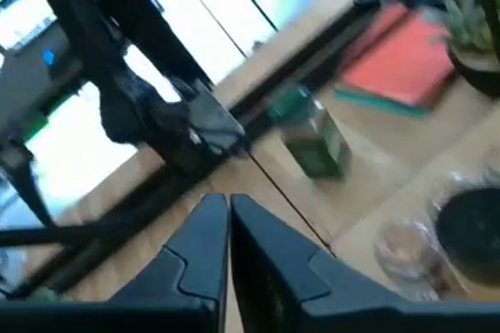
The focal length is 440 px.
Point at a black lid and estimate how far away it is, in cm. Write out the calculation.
Pixel: (491, 226)
Edge pixels: (493, 188), (493, 283)
Size in pixels = 283 - 188 = 95 px
Real size ≈ 4.5 cm
Distance from the camera = focal length * real size / size in pixels = 440 * 4.5 / 95 = 20.8 cm
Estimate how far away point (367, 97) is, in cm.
51.7
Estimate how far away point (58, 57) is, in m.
0.818
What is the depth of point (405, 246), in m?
0.274
